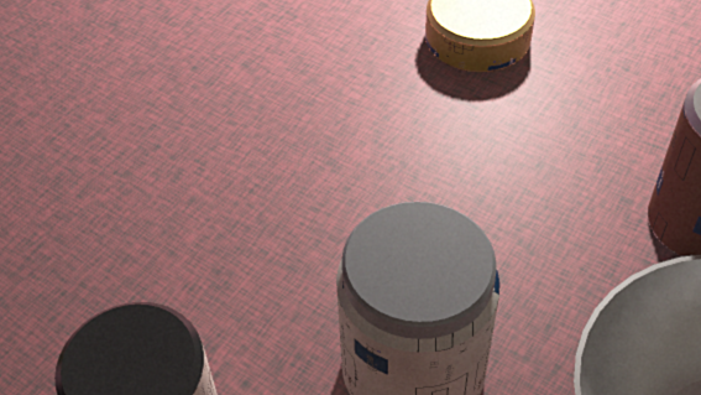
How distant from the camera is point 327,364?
1.886ft

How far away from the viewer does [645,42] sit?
0.753 metres

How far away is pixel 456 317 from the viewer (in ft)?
1.514

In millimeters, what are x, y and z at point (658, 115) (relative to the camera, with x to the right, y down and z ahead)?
(229, -61, 702)

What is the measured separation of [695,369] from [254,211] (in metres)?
0.302

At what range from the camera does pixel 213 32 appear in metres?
0.778

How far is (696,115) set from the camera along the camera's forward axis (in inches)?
21.63

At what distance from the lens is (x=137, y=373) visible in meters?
0.450

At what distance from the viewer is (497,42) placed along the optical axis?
28.00 inches

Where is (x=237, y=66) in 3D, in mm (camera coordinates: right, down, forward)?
(-91, -106, 750)

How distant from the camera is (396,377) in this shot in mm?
495
